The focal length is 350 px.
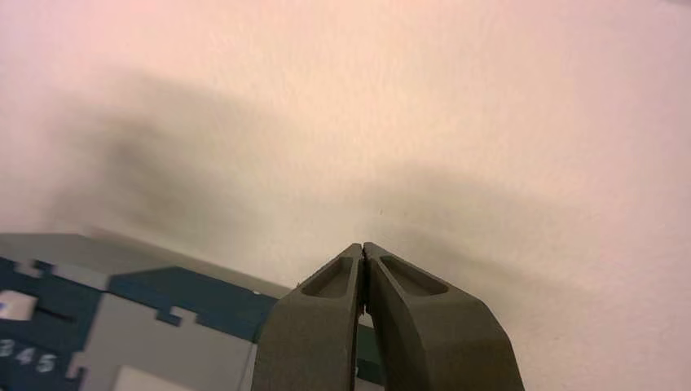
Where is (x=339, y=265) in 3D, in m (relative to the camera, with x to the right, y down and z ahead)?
(0.000, 0.022, 0.111)

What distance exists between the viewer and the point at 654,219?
9.88 inches

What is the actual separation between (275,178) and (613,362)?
0.283 meters

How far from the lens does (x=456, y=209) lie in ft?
0.876

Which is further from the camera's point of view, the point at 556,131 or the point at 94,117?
the point at 94,117

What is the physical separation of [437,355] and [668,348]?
11.04 inches

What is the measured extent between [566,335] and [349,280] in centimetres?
23.3

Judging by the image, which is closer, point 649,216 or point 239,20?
point 649,216

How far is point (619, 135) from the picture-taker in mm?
260

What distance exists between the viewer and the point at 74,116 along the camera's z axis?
0.314m

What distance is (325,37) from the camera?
0.966 ft

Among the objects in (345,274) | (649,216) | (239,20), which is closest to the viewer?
(345,274)

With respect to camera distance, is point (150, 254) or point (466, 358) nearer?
point (466, 358)

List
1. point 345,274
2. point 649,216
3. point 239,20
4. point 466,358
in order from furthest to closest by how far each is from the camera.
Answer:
point 239,20 > point 649,216 > point 345,274 > point 466,358

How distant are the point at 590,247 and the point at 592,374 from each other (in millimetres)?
90

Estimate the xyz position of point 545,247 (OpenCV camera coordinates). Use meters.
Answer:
(0.153, 0.037, 0.257)

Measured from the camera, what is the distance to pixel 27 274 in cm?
20.4

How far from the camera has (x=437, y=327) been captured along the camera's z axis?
2.93 inches

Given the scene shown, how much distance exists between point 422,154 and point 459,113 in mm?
44

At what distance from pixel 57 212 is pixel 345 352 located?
0.346 metres

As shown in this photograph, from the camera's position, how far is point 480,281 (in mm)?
259

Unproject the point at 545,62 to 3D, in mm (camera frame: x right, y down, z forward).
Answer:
(162, -107, 272)

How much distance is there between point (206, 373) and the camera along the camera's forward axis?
0.606 ft
